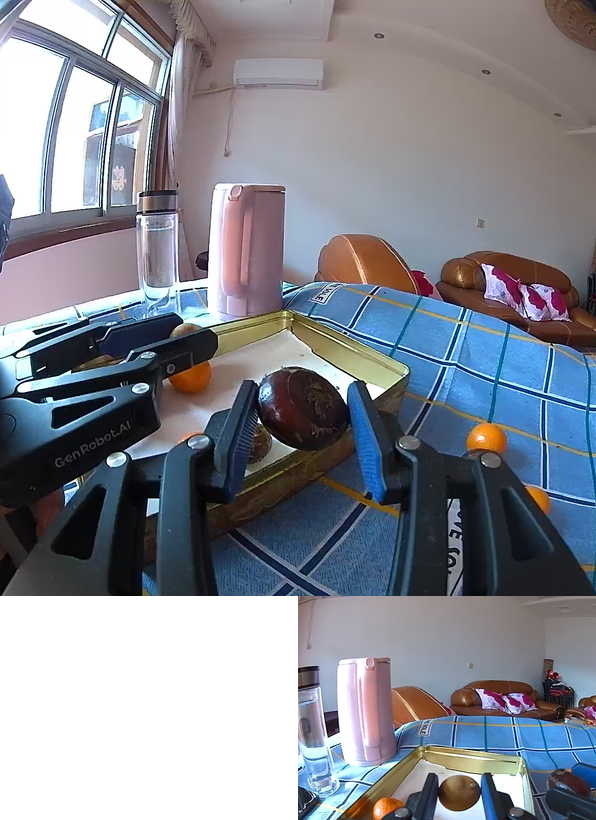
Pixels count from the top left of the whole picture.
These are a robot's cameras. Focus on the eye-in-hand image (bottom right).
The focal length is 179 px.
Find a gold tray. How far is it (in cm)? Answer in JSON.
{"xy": [473, 757], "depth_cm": 31.5}
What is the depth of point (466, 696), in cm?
262.2
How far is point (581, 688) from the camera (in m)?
3.440
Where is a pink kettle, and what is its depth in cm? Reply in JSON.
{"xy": [363, 711], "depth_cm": 26.9}
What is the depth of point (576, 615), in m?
2.930
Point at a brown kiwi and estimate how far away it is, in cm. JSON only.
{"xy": [459, 793], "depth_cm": 10.9}
